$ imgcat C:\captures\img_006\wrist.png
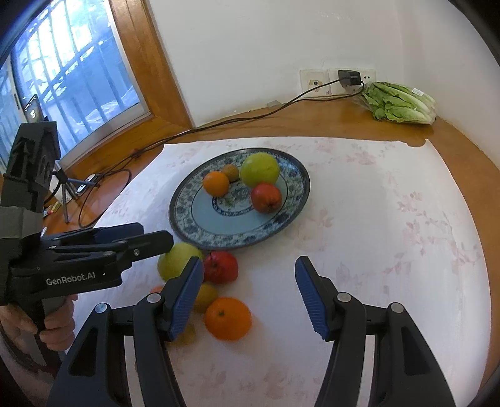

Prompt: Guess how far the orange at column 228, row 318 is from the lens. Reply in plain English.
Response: Roughly 0.119 m from the viewpoint.

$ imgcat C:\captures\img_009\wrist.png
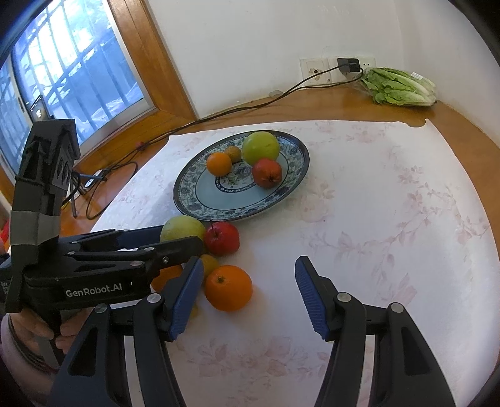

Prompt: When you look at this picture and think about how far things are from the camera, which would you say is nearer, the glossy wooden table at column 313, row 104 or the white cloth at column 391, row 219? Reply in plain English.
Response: The white cloth is nearer.

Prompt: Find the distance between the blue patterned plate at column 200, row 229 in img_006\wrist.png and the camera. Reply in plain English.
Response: Roughly 0.211 m from the viewpoint.

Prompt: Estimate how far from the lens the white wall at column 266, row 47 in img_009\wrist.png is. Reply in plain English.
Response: That's 0.379 m.

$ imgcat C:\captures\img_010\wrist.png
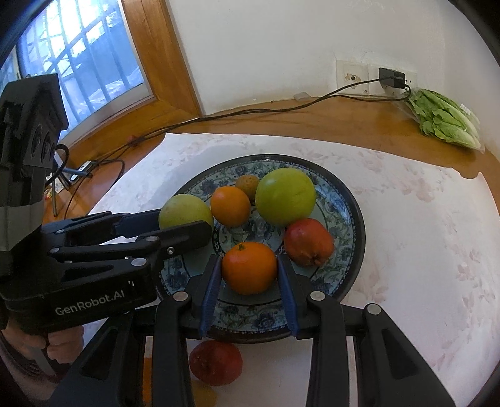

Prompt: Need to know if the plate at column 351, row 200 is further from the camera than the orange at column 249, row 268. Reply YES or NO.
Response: YES

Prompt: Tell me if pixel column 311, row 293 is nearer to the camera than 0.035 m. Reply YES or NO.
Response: NO

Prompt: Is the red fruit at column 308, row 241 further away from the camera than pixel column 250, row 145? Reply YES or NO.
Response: NO

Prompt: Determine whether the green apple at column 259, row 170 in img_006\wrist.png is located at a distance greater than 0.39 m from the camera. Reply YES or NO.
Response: NO

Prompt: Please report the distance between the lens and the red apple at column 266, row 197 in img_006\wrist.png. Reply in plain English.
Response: Depth: 0.190 m.

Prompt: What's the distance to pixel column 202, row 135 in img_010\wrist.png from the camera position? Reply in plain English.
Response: Approximately 0.321 m.

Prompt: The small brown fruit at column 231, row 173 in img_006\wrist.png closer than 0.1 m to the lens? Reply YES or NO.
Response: NO

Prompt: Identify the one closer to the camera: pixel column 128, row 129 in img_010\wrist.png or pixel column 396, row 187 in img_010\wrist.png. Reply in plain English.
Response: Closer: pixel column 396, row 187 in img_010\wrist.png

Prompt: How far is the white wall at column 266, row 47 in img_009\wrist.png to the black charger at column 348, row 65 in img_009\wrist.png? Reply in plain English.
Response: Around 0.224 m.

